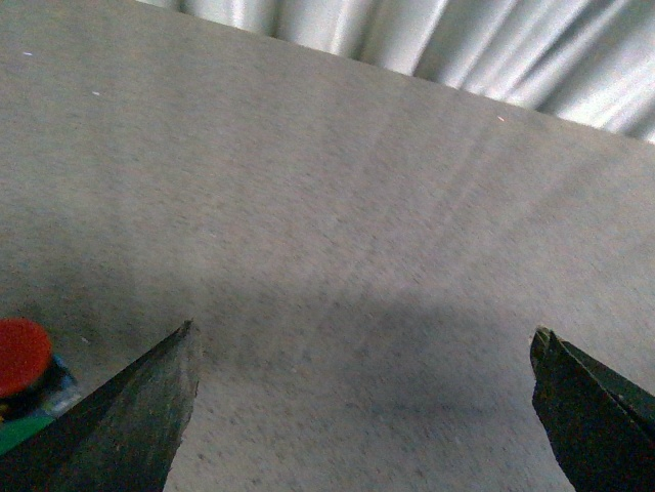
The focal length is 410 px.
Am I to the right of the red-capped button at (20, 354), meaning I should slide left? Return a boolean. True
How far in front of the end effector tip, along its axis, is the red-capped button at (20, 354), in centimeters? 3.2 centimeters
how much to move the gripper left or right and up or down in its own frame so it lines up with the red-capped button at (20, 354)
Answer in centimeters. Left by 12.0 centimeters, then down by 3.6 centimeters
